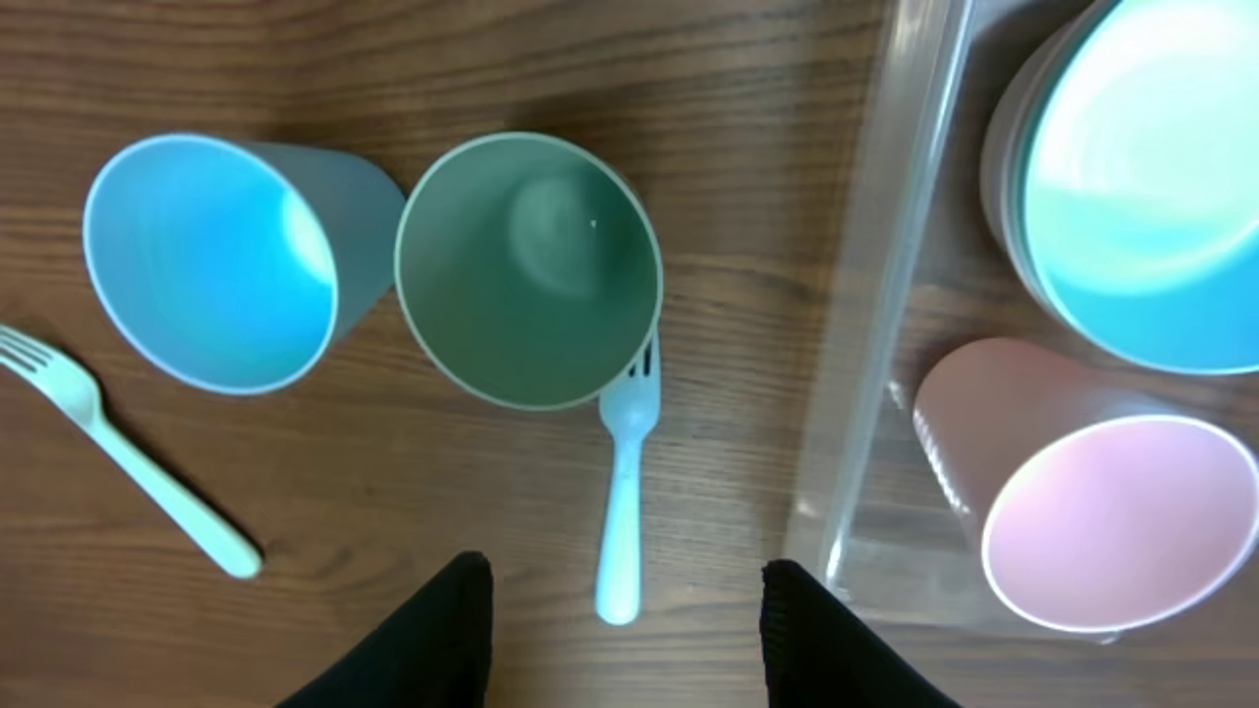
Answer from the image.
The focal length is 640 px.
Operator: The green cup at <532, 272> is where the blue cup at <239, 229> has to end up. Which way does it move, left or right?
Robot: right
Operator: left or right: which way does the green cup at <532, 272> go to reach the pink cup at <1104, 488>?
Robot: right
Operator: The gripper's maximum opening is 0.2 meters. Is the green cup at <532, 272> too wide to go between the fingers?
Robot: no
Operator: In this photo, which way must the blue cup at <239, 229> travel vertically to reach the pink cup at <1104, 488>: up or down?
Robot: down
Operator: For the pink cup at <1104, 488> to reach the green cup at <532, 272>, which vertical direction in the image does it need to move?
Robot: up
